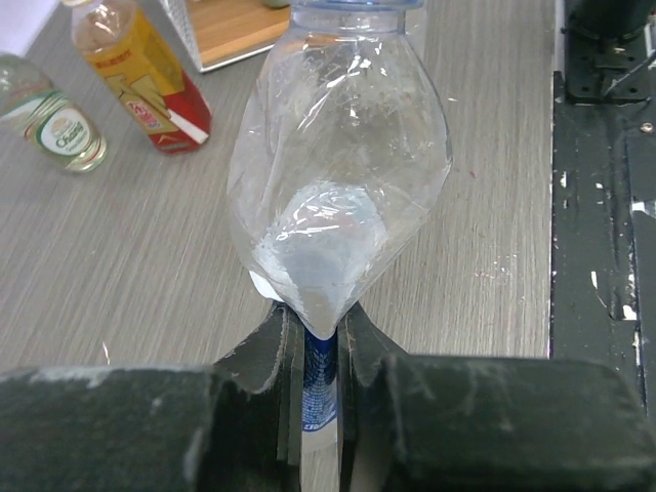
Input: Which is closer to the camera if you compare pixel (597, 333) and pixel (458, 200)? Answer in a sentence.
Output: The closer one is pixel (597, 333).
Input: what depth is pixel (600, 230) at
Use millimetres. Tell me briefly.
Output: About 335mm.
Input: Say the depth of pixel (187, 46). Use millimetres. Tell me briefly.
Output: Approximately 457mm.
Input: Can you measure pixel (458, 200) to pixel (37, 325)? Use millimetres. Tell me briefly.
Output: Roughly 424mm in a straight line.
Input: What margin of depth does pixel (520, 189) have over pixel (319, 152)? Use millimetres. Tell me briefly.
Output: by 265mm
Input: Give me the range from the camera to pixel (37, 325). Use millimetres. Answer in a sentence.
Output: The depth is 392mm.
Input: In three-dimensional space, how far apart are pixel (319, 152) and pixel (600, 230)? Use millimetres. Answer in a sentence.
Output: I get 331mm.
